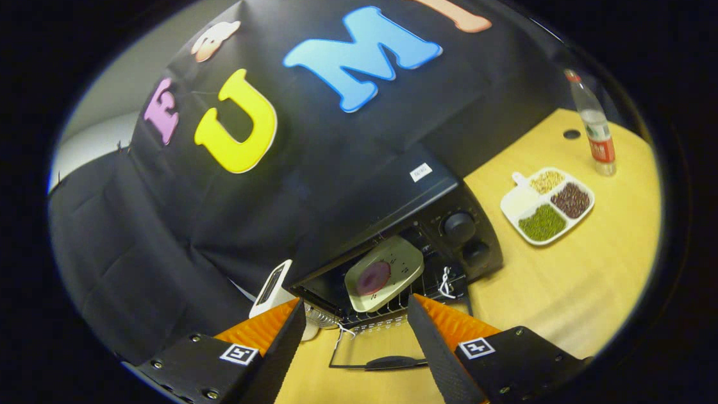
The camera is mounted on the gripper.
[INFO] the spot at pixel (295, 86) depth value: 43.8 cm.
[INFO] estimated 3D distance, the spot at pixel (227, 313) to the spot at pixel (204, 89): 114.2 cm.
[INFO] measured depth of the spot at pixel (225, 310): 73.8 cm.
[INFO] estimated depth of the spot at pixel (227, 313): 74.3 cm.
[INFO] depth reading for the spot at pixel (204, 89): 43.8 cm.
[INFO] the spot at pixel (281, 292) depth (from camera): 39.4 cm.
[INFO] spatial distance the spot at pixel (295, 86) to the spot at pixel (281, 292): 57.3 cm.
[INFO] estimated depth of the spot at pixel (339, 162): 52.3 cm.
